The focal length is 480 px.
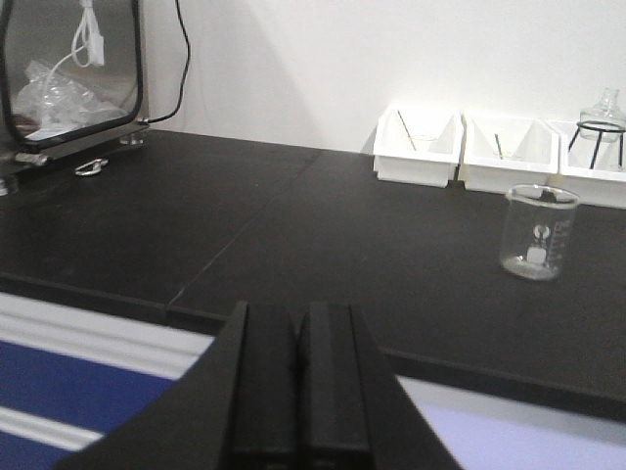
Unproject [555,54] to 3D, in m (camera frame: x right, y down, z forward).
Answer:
(0.515, -0.325, 0.995)

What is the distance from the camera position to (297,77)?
3.653ft

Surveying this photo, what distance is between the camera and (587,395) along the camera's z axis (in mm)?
412

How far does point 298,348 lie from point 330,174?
85.7cm

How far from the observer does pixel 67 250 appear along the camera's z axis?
60.7 cm

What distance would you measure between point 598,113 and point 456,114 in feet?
0.888

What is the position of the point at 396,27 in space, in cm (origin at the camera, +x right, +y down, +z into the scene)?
(20.0, -39.7, 103.9)

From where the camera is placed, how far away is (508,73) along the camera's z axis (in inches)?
40.38

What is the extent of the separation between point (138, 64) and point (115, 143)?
0.177 metres

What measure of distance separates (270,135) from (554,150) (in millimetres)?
613

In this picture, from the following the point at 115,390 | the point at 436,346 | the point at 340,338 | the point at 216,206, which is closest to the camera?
the point at 340,338

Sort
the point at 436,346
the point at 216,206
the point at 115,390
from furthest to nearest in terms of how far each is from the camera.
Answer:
the point at 216,206 → the point at 115,390 → the point at 436,346

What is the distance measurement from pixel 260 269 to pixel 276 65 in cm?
67.8

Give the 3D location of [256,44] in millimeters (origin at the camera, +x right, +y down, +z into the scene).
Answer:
(-106, -387, 1108)

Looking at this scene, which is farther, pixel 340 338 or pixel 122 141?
pixel 122 141

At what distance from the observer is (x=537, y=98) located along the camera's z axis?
1031 millimetres

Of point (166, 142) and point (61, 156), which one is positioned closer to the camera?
point (61, 156)

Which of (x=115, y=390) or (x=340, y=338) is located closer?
(x=340, y=338)

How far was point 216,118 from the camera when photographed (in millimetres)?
1182

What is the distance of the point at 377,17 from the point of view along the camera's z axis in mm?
1039

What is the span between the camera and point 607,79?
0.990m

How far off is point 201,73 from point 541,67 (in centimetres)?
74.9

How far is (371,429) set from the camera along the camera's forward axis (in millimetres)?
74
